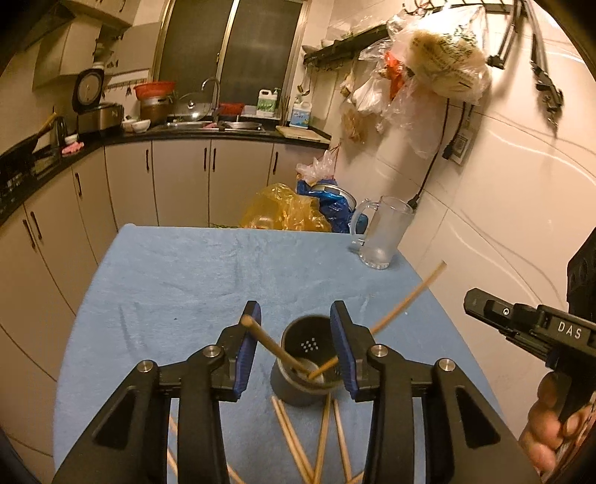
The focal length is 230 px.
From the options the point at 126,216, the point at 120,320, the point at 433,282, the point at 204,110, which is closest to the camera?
the point at 120,320

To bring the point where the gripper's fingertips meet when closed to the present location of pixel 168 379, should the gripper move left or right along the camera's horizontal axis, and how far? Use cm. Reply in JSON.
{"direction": "left", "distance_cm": 4.5}

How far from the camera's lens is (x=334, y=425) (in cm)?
21.9

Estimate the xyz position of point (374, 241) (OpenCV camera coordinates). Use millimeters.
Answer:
(171, -15, 481)

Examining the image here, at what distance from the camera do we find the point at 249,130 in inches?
49.18

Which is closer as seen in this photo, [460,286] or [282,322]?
[282,322]

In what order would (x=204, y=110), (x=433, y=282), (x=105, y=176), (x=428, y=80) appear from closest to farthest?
(x=428, y=80) → (x=433, y=282) → (x=105, y=176) → (x=204, y=110)

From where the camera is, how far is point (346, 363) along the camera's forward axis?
3.05 inches

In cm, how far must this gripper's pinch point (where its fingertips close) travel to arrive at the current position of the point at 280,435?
19.6

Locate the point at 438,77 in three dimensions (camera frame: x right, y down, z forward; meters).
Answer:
(0.350, -0.420, 0.359)

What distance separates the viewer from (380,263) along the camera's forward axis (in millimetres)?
504

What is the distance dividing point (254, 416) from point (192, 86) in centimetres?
203.3

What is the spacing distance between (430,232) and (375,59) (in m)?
0.694

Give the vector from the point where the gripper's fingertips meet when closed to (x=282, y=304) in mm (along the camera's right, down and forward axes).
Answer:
(-23, 58, 238)

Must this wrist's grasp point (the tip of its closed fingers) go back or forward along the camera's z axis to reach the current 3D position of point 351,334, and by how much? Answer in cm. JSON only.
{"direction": "back", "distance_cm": 4.2}

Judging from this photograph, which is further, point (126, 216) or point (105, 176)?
point (126, 216)

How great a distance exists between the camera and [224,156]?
1227mm

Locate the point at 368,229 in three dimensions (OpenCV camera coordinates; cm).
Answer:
(16.1, -4.1, 49.2)

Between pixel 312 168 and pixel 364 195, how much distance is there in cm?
36.7

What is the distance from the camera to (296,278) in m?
0.426

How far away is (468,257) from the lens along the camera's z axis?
0.487 meters

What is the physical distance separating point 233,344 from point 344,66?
58.81 inches

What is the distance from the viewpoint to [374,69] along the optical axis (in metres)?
0.657

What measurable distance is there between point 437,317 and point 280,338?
337 millimetres

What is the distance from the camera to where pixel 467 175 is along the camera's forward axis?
47.3 centimetres

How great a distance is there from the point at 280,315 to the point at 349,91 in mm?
1152

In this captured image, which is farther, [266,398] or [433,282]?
[433,282]
